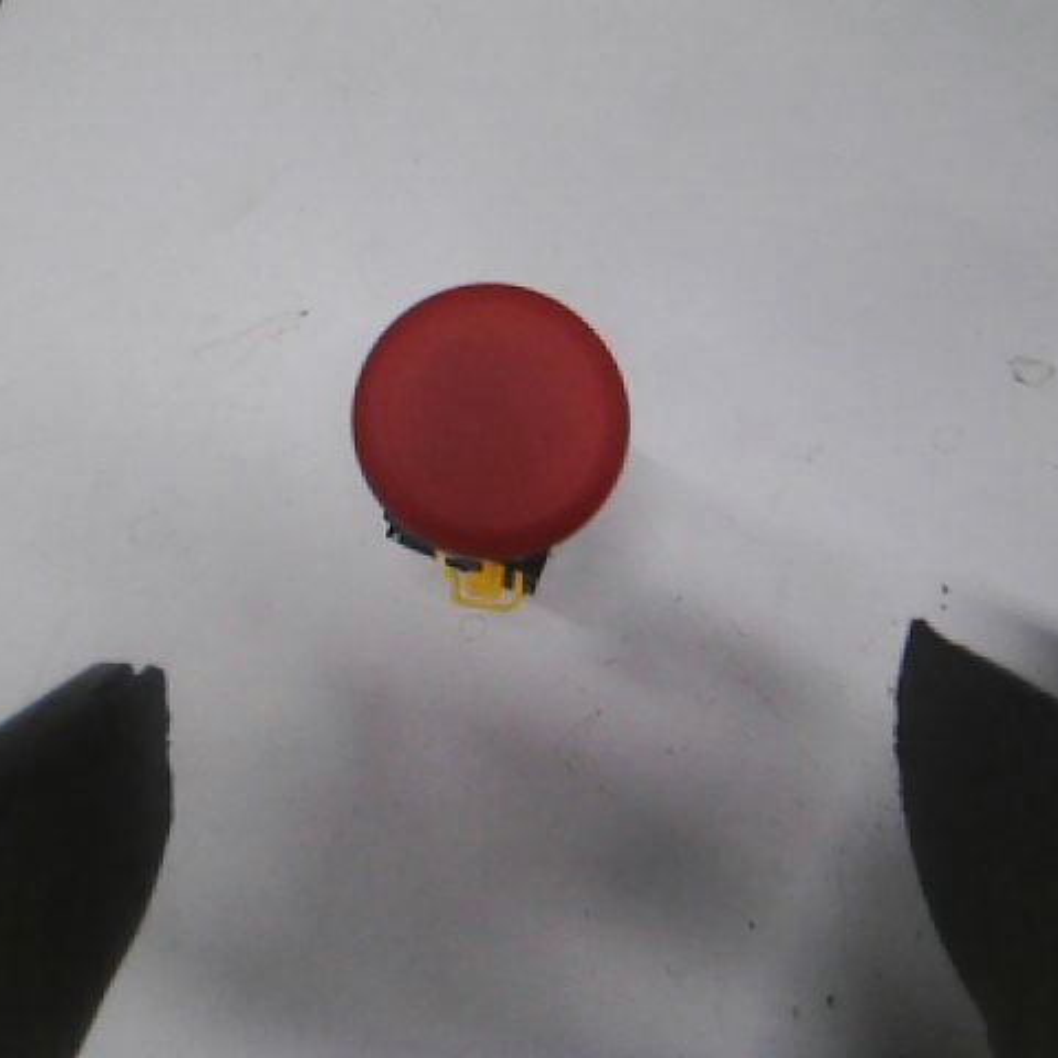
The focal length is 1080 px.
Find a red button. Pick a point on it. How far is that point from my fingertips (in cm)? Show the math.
Where the fingertips would meet: pixel (527, 793), depth ~ 11.6 cm
Red button: pixel (492, 395), depth ~ 14.9 cm
Forward = object depth - fingertip depth = 14.9 - 11.6 = 3.3 cm
Right of the fingertips ~ -0.5 cm
Down from the fingertips ~ -4.5 cm
Total distance = sqrt(forward**2 + right**2 + down**2) = sqrt(3.3**2 + (-0.5)**2 + (-4.5)**2) = 5.6 cm
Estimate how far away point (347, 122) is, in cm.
23.5
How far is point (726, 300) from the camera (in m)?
0.230
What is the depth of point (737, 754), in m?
0.214
